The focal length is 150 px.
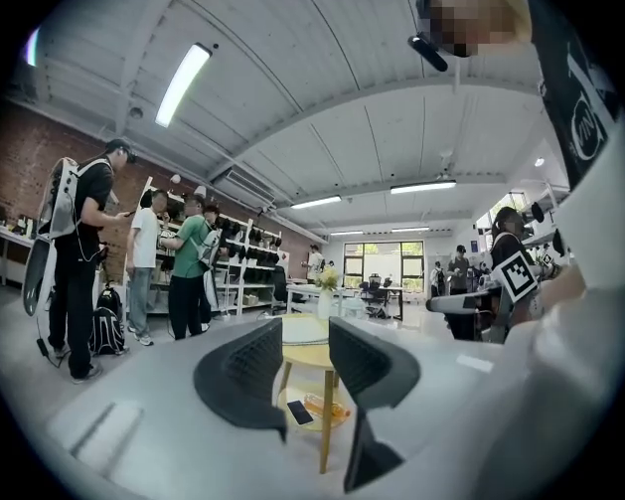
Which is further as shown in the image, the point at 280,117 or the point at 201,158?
the point at 201,158

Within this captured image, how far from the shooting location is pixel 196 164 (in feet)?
7.831

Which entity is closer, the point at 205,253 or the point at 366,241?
the point at 205,253

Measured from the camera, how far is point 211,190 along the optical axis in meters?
2.780

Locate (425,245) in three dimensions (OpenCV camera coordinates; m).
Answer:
(4.322, -0.161, 4.940)

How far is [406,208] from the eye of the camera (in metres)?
3.855

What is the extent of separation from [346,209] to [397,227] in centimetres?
206.3

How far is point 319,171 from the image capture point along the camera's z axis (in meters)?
2.757

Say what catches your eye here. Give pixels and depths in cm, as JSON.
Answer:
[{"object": "table", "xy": [306, 355], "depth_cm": 43.2}]

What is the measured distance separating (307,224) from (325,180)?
2.682m

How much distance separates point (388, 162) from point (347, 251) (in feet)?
12.582

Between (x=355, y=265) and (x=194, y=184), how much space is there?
5.511 m

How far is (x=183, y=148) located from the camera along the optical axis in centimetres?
188.2

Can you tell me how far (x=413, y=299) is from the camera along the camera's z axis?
5.149 m

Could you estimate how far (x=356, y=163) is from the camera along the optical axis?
241.8cm

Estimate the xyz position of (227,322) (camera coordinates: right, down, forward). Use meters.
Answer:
(-1.485, 1.284, 2.270)

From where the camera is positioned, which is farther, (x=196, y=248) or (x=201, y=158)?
(x=201, y=158)

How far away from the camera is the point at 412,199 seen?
332.8cm
